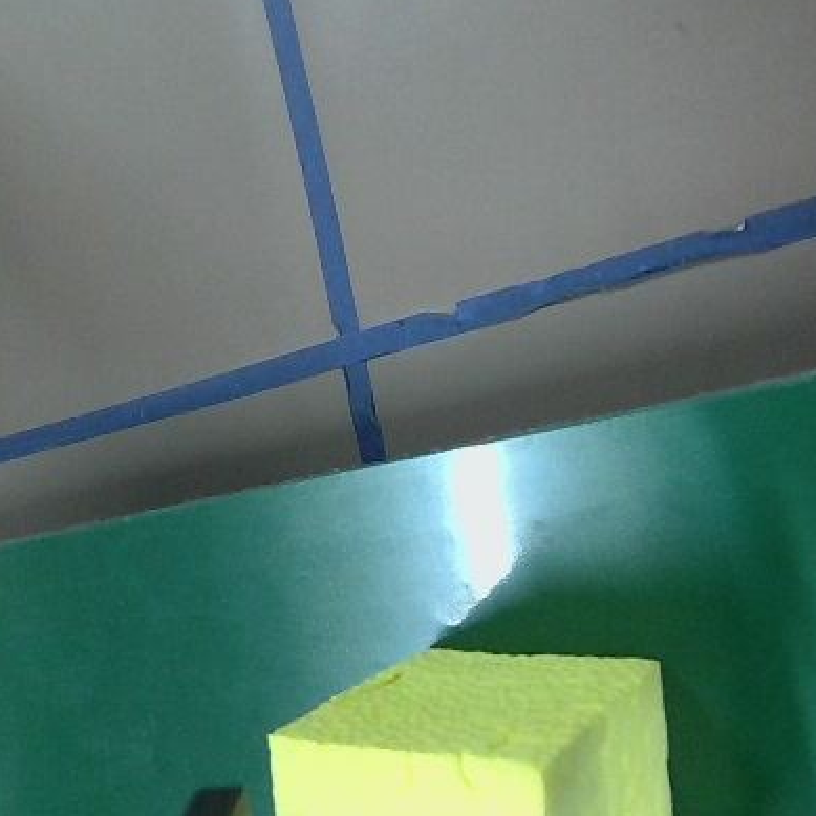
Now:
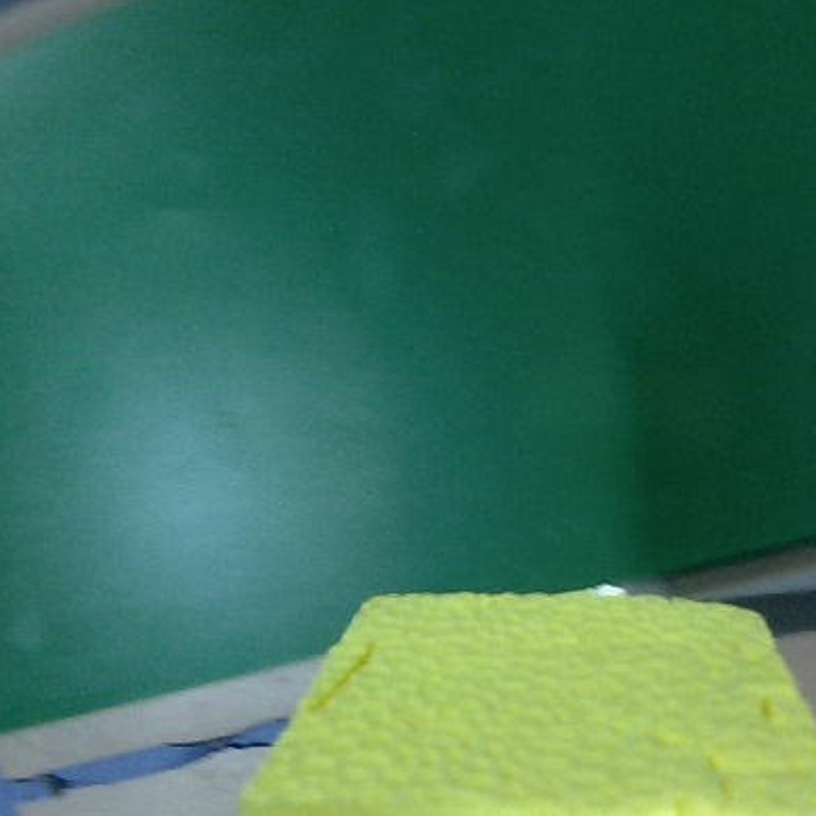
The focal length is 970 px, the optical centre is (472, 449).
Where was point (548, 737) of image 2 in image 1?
moved
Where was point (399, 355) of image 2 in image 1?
out of view
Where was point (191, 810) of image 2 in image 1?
out of view
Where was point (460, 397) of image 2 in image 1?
out of view
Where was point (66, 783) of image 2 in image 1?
out of view
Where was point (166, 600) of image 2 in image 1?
out of view
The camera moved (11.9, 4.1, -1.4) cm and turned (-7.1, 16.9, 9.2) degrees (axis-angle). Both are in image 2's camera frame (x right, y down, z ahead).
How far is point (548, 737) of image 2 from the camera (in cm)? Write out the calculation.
Same point in image 1: it moved, so can't triangulate
Depth ≈ 10.7 cm
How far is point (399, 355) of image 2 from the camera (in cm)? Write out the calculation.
Same point in image 1: out of view, so can't triangulate
Depth ≈ 20.9 cm
